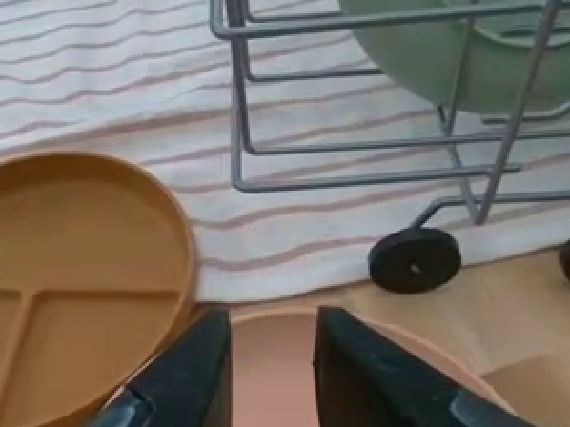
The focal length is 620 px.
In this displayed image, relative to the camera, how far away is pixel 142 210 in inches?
14.28

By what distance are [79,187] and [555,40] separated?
0.275 m

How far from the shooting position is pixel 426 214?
326 mm

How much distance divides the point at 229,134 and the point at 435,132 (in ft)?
0.437

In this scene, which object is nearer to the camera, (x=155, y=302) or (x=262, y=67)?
(x=155, y=302)

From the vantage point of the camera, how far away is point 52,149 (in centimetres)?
41.5

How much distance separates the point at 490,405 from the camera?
0.073 metres

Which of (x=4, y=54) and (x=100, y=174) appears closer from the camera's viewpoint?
(x=100, y=174)

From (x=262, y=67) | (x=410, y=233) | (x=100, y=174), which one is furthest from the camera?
(x=262, y=67)

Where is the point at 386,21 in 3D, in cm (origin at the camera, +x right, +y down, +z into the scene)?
(4.4, -8.5, 28.5)

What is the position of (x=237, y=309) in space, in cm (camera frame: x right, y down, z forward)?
(-2.6, 5.2, 32.9)

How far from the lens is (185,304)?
1.016ft

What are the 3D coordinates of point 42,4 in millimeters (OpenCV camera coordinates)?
(-220, -189, 549)

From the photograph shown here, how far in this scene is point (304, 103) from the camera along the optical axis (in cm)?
43.5

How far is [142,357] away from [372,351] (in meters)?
0.215

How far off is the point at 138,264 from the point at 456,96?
0.632 feet

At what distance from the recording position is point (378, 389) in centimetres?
7.8

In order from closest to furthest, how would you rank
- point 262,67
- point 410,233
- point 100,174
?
point 410,233 < point 100,174 < point 262,67

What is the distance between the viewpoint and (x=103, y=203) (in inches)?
14.56

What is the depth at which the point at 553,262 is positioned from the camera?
345 mm

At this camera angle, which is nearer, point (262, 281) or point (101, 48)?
point (262, 281)

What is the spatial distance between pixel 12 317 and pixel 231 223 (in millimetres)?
135

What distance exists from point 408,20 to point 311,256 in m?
0.134
